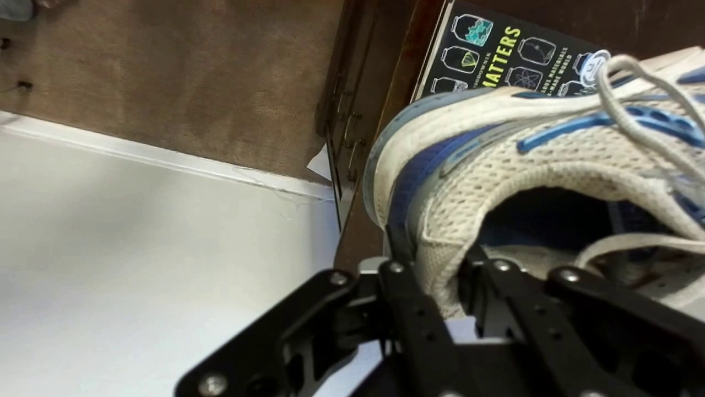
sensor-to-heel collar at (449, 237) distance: 5.5 in
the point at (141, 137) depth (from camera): 50.6 in
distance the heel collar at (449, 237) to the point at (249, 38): 46.7 in
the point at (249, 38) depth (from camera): 46.0 in
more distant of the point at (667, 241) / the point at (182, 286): the point at (182, 286)
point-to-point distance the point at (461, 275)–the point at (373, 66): 22.0 in
